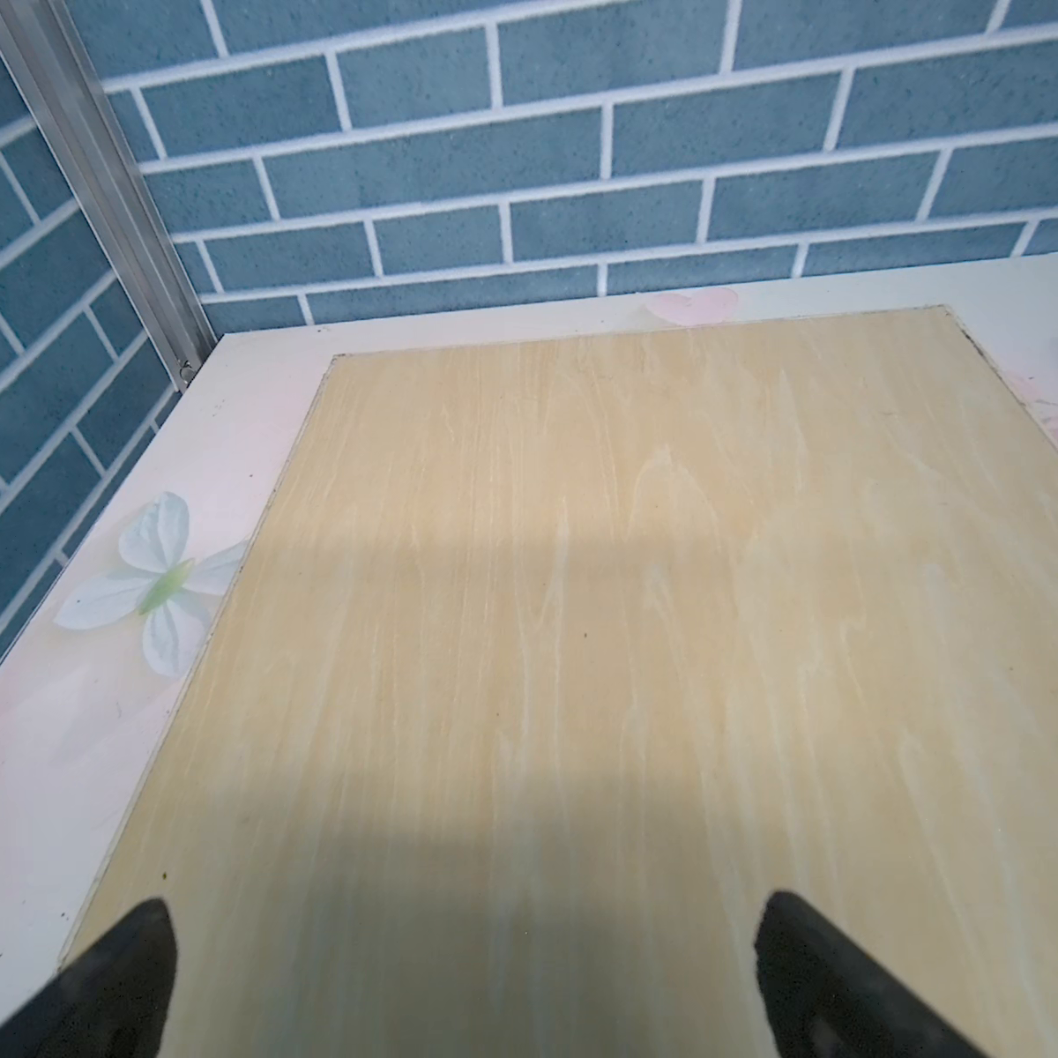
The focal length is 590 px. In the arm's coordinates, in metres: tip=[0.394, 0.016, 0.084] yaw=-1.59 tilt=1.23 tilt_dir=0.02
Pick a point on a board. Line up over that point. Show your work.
Board: pixel (688, 622)
Going straight down, the gripper lands at: (497, 986)
Error right in the image ≈ 0.066 m
Error up in the image ≈ 0.092 m
Image right, in the arm's axes = (cos(yaw), sin(yaw)) = (cos(-1.59), sin(-1.59)) = (-0.019, -1.000)
Image up, in the arm's axes = (-sin(yaw), cos(yaw)) = (1.000, -0.019)
Move = error right * image right + error up * image up = 0.066 * (-0.019, -1.000) + 0.092 * (1.000, -0.019) = (0.091, -0.068) m
New position = tip + move = (0.394, 0.016) + (0.091, -0.068) = (0.485, -0.052) m
Distance to move = sqrt(0.091^2 + (-0.068)^2) = 0.114 m
Lined up to begin with (within 0.02 m)? 0.114 >= 0.02, so no
